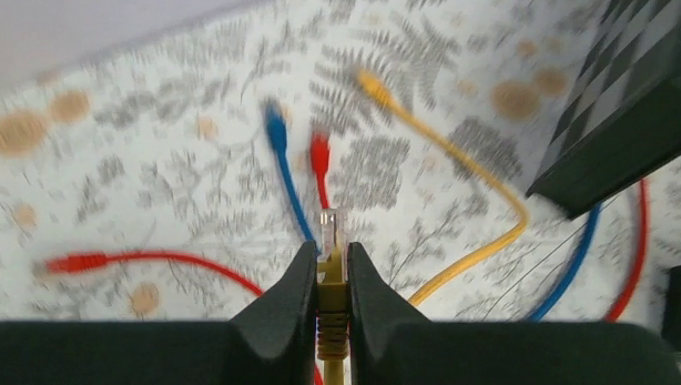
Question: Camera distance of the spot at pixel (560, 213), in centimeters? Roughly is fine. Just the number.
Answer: 36

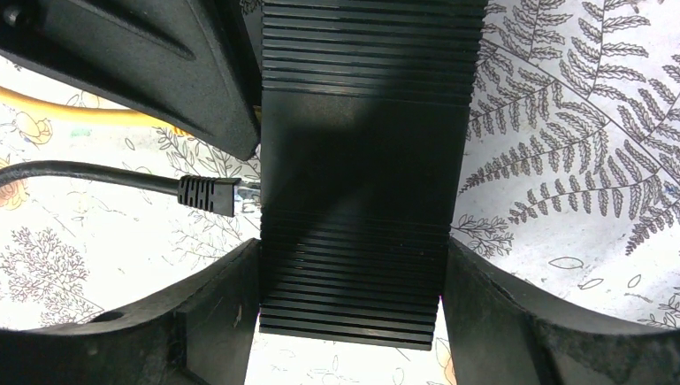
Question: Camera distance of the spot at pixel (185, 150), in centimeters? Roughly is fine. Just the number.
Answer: 17

